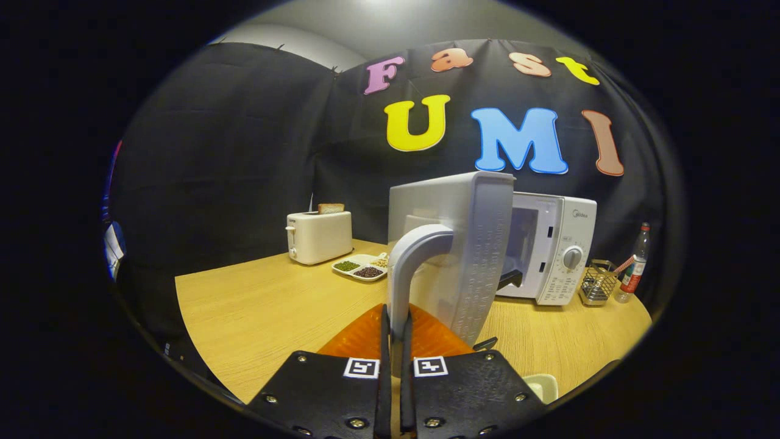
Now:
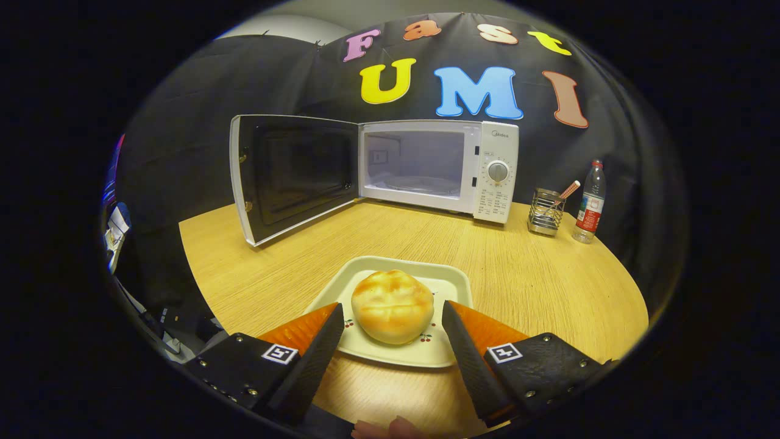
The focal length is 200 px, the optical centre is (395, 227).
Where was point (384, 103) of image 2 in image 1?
[416, 151]
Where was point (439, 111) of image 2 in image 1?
[478, 164]
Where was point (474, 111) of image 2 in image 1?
[517, 165]
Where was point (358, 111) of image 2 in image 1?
[383, 157]
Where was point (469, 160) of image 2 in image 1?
[540, 242]
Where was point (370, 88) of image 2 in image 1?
[398, 130]
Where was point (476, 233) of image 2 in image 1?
[541, 320]
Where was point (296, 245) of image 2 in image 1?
hidden
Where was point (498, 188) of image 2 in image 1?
[569, 275]
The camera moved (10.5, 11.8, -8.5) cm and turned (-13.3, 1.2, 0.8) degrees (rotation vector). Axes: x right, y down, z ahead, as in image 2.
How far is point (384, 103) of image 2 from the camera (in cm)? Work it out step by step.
In image 1: (416, 151)
Lens distortion: too large to triangulate
Depth by eye ≈ 72.0 cm
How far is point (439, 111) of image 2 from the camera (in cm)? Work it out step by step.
In image 1: (478, 164)
Lens distortion: too large to triangulate
Depth by eye ≈ 63.2 cm
